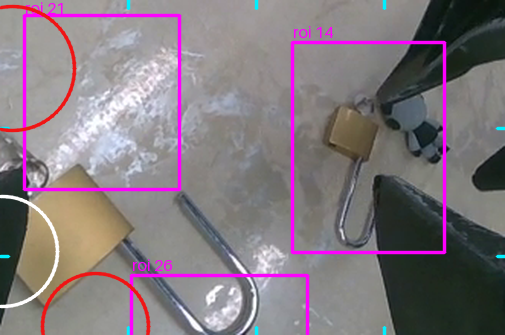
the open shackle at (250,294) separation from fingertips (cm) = 19.6
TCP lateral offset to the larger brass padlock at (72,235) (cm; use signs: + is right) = -6.8
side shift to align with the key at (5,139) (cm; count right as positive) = -10.7
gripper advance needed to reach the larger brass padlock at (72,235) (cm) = 5.9
